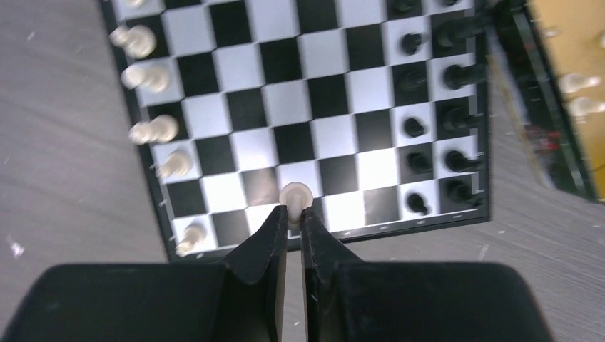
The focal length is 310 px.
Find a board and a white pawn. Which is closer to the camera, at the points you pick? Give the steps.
Board: at (290, 99), depth ~ 23.8 cm
White pawn: at (152, 78), depth ~ 21.6 cm
Compare the depths: 21.6 < 23.8
Closer to the camera: white pawn
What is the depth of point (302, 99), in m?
0.24
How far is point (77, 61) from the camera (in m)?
0.24
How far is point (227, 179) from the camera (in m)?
0.25
